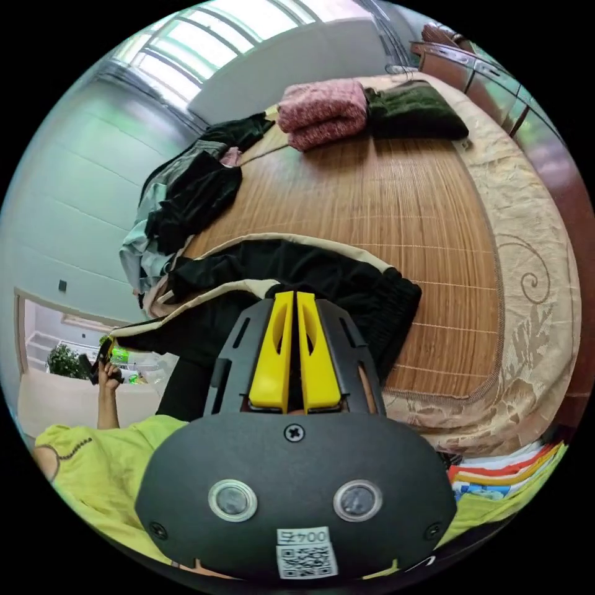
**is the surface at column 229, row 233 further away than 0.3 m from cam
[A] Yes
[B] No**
A

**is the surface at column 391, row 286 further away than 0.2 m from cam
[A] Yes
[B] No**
A

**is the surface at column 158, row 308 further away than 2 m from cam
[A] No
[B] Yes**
A

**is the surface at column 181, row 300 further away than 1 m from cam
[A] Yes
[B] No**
B

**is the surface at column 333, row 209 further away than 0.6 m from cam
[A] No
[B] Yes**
A

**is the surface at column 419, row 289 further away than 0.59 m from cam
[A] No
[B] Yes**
A

